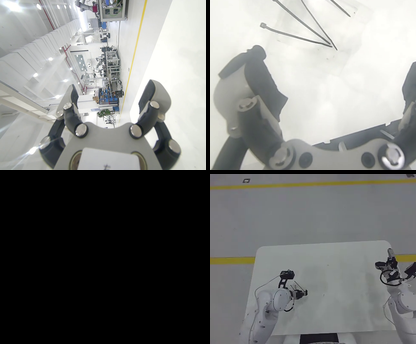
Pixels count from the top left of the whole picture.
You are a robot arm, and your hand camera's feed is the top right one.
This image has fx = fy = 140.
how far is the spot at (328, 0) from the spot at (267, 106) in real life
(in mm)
152
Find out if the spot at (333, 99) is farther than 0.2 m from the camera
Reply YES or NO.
YES
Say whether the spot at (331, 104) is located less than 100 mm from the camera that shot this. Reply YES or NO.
NO
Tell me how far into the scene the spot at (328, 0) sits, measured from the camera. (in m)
0.173
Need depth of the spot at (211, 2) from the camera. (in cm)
17.5
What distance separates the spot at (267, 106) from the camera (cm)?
9.5
